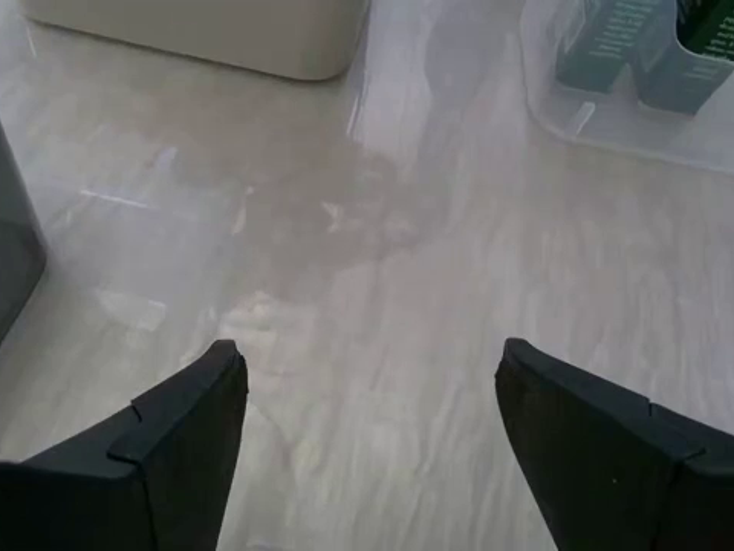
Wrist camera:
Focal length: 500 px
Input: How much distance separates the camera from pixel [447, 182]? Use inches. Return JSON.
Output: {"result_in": 9.7}
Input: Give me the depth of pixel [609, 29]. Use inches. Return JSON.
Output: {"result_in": 10.5}
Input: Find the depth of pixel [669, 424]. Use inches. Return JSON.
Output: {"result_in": 2.8}
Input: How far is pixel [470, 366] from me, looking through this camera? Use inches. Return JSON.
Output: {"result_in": 7.6}
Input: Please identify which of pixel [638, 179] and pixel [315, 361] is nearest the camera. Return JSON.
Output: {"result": "pixel [315, 361]"}
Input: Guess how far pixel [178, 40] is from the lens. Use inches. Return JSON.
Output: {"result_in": 9.9}
